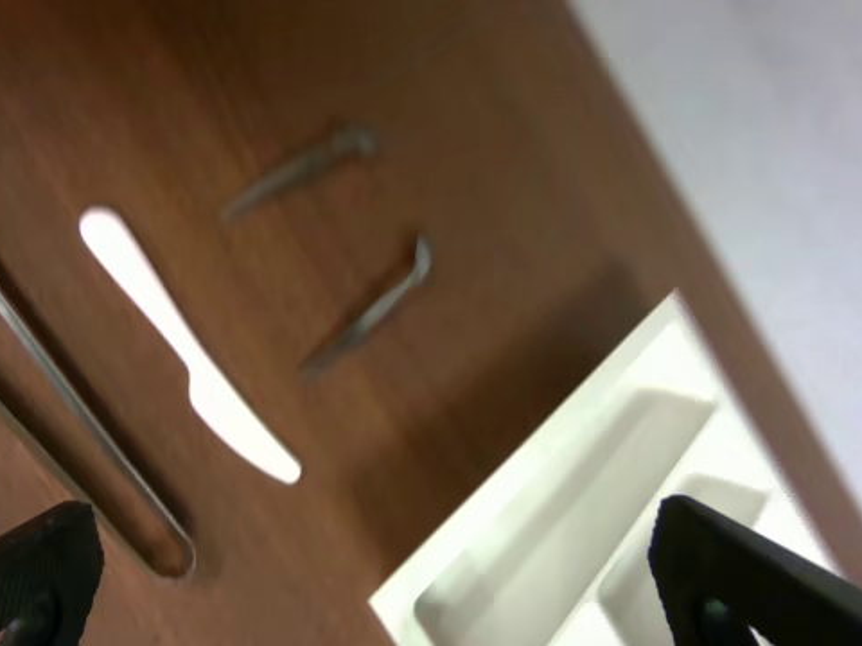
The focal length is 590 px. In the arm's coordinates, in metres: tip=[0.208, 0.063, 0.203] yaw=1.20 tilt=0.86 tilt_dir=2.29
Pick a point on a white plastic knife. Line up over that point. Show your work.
White plastic knife: at (221, 406)
Where the gripper would land: (159, 502)
Gap right in the picture ≈ 0.026 m
Gap up in the picture ≈ 0.049 m
Picture right, in the arm's axes = (cos(yaw), sin(yaw)) = (cos(1.20), sin(1.20)) = (0.362, 0.932)
Picture up, in the arm's axes = (-sin(yaw), cos(yaw)) = (-0.932, 0.362)
Move = gap right × picture right + gap up × picture up = 0.026 × (0.362, 0.932) + 0.049 × (-0.932, 0.362) = (-0.036, 0.042) m
New position = tip + move = (0.208, 0.063) + (-0.036, 0.042) = (0.172, 0.105) m
Length of the move = √((-0.036)² + 0.042²) = 0.055 m
Lined up to begin with (within 0.02 m)? 0.055 ≥ 0.02, so no
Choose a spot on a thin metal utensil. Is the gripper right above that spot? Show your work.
Thin metal utensil: at (372, 316)
Where the gripper would land: (159, 502)
Gap right in the picture ≈ 0.115 m
Gap up in the picture ≈ 0.112 m
Picture right, in the arm's axes = (cos(yaw), sin(yaw)) = (cos(1.20), sin(1.20)) = (0.362, 0.932)
Picture up, in the arm's axes = (-sin(yaw), cos(yaw)) = (-0.932, 0.362)
Move = gap right × picture right + gap up × picture up = 0.115 × (0.362, 0.932) + 0.112 × (-0.932, 0.362) = (-0.063, 0.148) m
New position = tip + move = (0.208, 0.063) + (-0.063, 0.148) = (0.145, 0.211) m
Length of the move = √((-0.063)² + 0.148²) = 0.161 m
Lined up (within 0.02 m)? 0.161 ≥ 0.02, so no
